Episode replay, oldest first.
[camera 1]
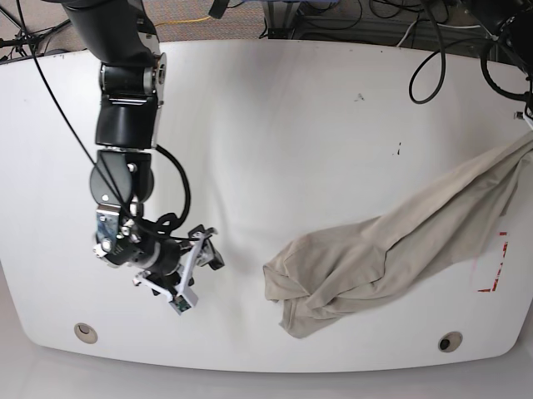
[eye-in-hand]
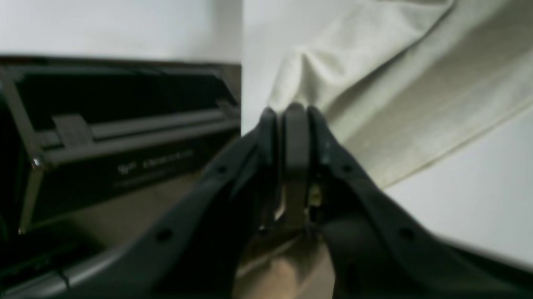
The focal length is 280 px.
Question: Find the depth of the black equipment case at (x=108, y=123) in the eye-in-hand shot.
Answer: 941 millimeters

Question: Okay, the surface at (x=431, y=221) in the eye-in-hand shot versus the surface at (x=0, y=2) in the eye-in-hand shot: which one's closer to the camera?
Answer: the surface at (x=431, y=221) in the eye-in-hand shot

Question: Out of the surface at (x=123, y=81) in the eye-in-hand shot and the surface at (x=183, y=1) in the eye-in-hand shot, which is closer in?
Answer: the surface at (x=183, y=1) in the eye-in-hand shot

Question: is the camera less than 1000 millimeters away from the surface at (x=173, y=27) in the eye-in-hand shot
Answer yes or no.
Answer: yes

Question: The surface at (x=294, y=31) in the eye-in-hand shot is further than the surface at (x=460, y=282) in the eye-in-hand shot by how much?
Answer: 237 millimeters

